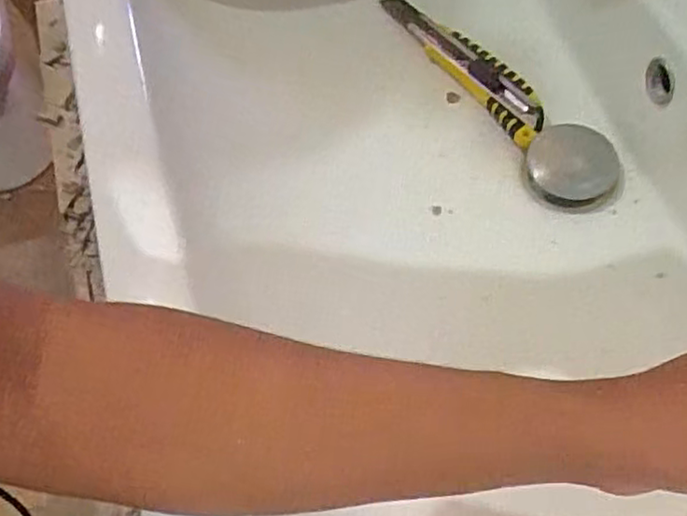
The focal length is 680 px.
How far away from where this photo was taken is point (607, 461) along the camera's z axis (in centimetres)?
25.0

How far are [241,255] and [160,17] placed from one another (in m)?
0.19

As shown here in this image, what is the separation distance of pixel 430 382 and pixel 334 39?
351 mm

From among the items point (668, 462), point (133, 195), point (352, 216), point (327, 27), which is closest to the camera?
point (668, 462)

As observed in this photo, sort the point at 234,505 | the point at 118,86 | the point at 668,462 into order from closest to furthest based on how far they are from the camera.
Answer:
the point at 668,462 < the point at 234,505 < the point at 118,86

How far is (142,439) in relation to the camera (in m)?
0.26

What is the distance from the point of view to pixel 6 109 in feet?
5.31

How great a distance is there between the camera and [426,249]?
0.46 metres

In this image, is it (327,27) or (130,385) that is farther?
(327,27)

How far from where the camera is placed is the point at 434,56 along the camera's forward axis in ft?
1.77

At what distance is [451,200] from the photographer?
48.4 cm

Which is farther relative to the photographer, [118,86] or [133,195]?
[118,86]

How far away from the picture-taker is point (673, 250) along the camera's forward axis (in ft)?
1.41

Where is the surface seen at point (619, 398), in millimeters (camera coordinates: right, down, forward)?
(107, 54, 252)

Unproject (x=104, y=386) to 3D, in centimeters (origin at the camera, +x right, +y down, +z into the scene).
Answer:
(-8.7, 4.7, 25.4)

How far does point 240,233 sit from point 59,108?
1.025 feet

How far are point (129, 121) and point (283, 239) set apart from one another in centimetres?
11.4

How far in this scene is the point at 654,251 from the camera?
0.43 metres

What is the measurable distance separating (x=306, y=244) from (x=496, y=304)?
0.14 metres

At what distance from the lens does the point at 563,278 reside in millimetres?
445

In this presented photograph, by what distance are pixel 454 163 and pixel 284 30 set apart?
169mm

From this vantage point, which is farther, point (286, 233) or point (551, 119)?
point (551, 119)

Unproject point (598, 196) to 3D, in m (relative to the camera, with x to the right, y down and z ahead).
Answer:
(0.182, -0.044, 0.469)
